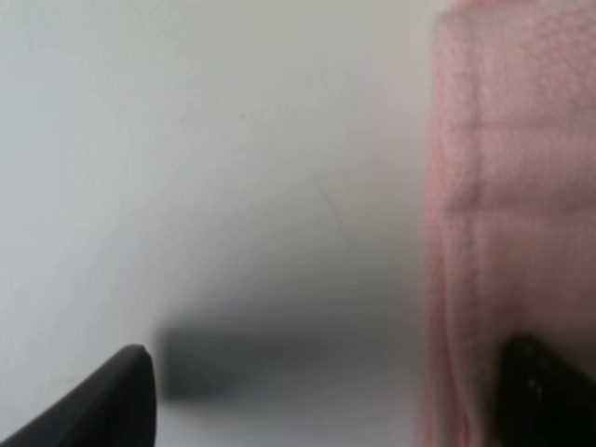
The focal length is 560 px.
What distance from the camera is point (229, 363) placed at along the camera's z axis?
0.13 m

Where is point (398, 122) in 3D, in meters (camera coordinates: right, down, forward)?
(0.018, -0.020, 0.109)

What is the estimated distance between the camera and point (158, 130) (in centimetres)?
11.1

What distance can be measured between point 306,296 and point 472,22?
6.1 centimetres

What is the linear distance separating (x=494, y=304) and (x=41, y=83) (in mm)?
99

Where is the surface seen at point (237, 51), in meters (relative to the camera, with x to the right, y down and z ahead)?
(-0.012, -0.033, 0.106)

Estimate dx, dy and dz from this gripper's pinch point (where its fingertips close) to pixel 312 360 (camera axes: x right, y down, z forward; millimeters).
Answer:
(-1, -1, 0)

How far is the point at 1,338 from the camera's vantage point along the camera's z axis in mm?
126

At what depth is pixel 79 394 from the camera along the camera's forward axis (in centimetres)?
9.7

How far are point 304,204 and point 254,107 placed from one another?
0.02 metres

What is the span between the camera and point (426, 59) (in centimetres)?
10.6

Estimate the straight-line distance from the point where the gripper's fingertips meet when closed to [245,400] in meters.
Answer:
0.02

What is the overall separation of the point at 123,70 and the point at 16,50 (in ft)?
0.07

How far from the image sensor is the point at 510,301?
117mm

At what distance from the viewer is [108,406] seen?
9.7cm

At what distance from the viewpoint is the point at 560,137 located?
4.23 inches

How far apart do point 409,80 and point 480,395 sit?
0.223 feet

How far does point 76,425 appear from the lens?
8.8 centimetres

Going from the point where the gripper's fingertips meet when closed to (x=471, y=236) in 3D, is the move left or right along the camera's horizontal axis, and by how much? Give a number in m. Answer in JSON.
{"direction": "right", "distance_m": 0.030}

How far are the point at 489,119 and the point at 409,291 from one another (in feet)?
0.12

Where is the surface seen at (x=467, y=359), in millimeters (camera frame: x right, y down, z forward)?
(35, 28, 120)
